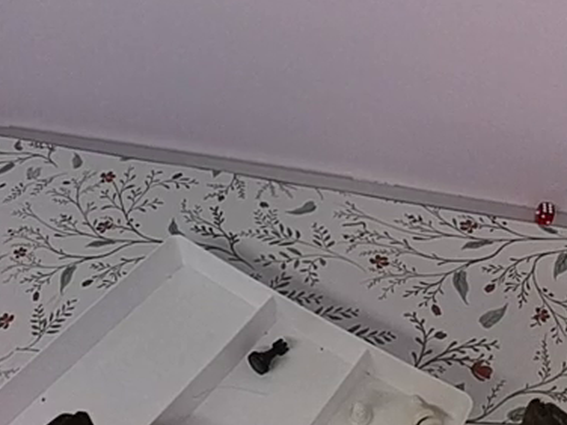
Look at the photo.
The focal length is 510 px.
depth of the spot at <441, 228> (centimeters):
44.4
